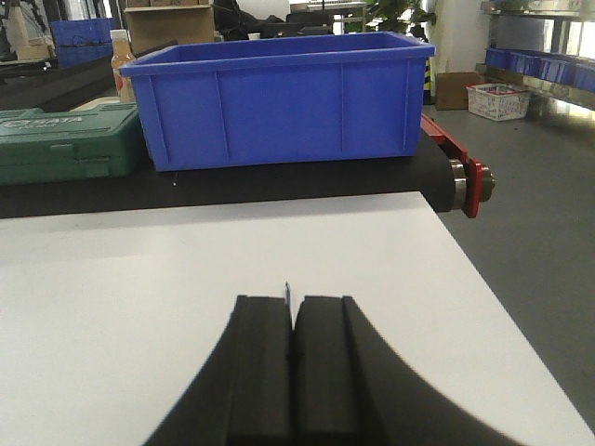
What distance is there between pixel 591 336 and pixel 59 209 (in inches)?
61.62

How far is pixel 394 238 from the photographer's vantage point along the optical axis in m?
0.60

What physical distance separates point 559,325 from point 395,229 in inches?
48.31

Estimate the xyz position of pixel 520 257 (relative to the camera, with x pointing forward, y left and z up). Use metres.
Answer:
(1.924, -0.928, -0.213)

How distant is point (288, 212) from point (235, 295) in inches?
8.52

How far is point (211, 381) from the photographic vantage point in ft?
0.27

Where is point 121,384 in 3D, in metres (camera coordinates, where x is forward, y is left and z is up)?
(0.397, 0.149, -0.152)

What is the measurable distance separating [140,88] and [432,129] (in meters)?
0.54

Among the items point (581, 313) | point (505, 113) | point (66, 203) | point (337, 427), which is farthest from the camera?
point (505, 113)

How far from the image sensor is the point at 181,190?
0.74 meters

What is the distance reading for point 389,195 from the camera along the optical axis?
72.7 cm

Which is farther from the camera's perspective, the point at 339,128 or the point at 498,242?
the point at 498,242

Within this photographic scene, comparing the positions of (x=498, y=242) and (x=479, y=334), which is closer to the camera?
(x=479, y=334)

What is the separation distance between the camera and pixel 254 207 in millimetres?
722

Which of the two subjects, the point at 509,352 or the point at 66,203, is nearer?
the point at 509,352

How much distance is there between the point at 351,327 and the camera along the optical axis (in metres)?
0.10

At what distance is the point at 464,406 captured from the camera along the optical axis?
353 millimetres

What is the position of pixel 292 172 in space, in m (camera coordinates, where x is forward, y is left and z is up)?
(0.761, 0.007, 0.057)

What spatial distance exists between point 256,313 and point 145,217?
2.117 feet

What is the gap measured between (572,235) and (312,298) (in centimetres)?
229.6

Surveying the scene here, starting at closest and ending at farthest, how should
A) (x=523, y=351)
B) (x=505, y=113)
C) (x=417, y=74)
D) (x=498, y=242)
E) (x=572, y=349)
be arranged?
(x=523, y=351), (x=417, y=74), (x=572, y=349), (x=498, y=242), (x=505, y=113)

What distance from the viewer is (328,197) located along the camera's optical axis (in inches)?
28.98

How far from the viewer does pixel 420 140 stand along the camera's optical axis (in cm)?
83.4
